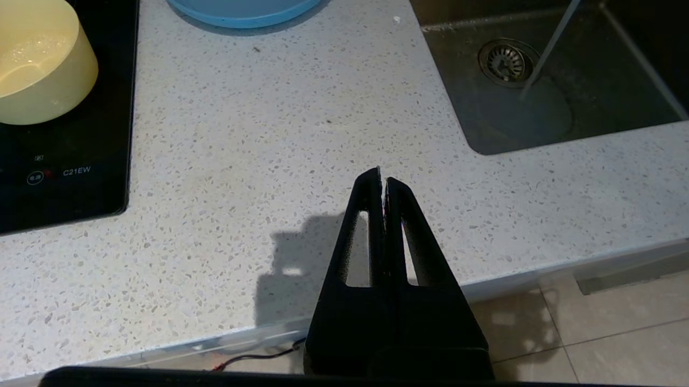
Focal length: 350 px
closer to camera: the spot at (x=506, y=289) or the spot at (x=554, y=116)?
The spot at (x=506, y=289).
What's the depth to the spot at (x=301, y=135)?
Roughly 310 mm.
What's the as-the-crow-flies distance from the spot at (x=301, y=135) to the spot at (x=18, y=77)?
Roughly 273 mm.
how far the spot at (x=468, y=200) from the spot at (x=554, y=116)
Roughly 435 mm.
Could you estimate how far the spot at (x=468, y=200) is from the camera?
Roughly 287 mm.
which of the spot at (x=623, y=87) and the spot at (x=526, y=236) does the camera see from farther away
The spot at (x=623, y=87).
